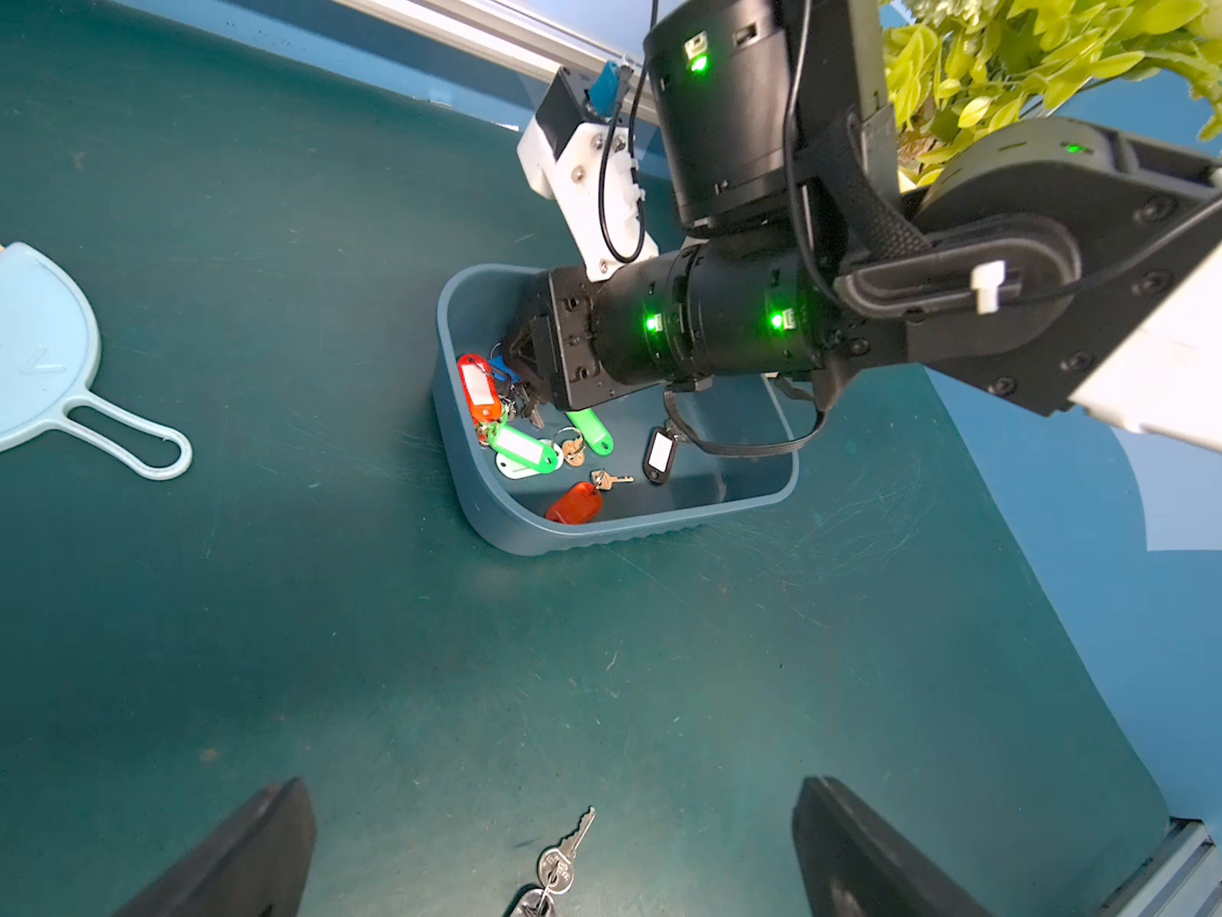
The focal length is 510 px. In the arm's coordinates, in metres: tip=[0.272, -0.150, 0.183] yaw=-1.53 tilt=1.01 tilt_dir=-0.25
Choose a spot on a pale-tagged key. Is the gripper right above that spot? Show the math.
Pale-tagged key: pixel (555, 864)
Going straight down, the gripper lands at: (397, 777)
Gap right in the image: about 0.080 m
Gap up in the image: about -0.035 m
Image right, in the arm's axes = (cos(yaw), sin(yaw)) = (cos(-1.53), sin(-1.53)) = (0.041, -0.999)
Image up, in the arm's axes = (-sin(yaw), cos(yaw)) = (0.999, 0.041)
Move = gap right * image right + gap up * image up = 0.080 * (0.041, -0.999) + (-0.035) * (0.999, 0.041) = (-0.032, -0.081) m
Target = tip + move = (0.272, -0.150) + (-0.032, -0.081) = (0.240, -0.231) m
Distance to move = sqrt((-0.032)^2 + (-0.081)^2) = 0.087 m
Lined up (within 0.02 m)? 0.087 >= 0.02, so no
